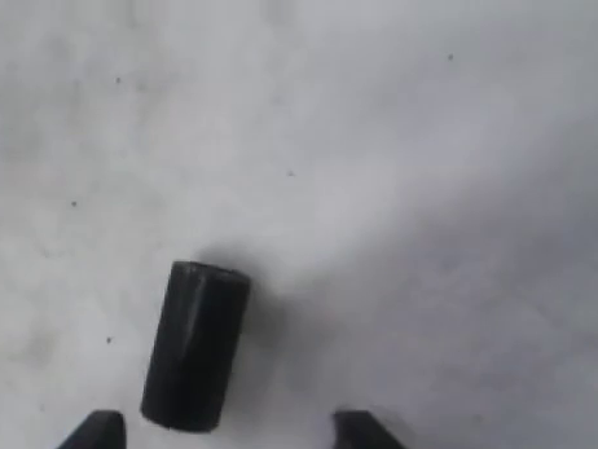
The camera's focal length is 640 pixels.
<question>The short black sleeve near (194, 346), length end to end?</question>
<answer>About 0.034 metres</answer>
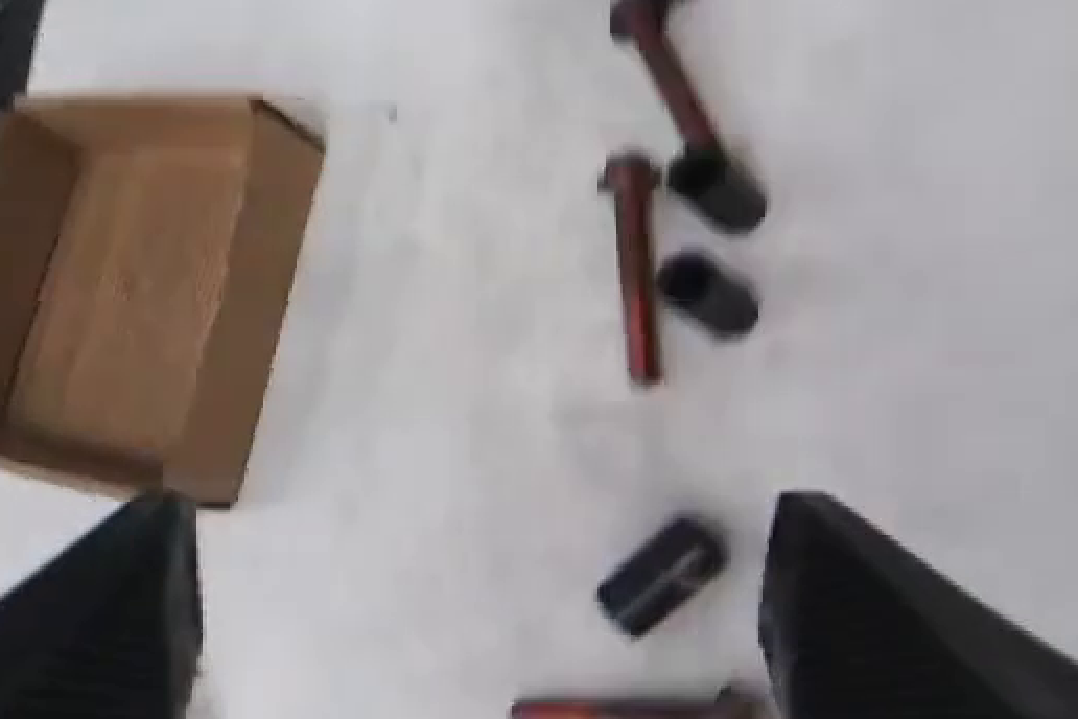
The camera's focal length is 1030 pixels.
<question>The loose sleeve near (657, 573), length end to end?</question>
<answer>About 0.038 metres</answer>
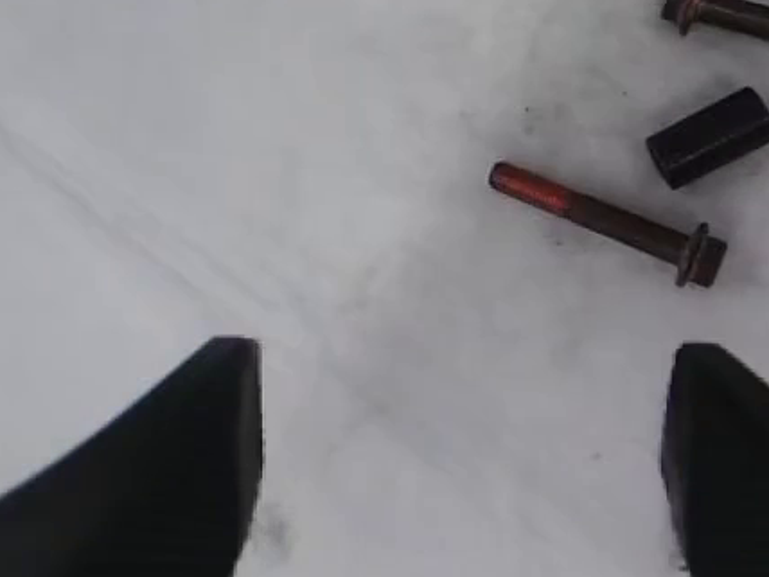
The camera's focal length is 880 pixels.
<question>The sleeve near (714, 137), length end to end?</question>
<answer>About 0.035 metres</answer>
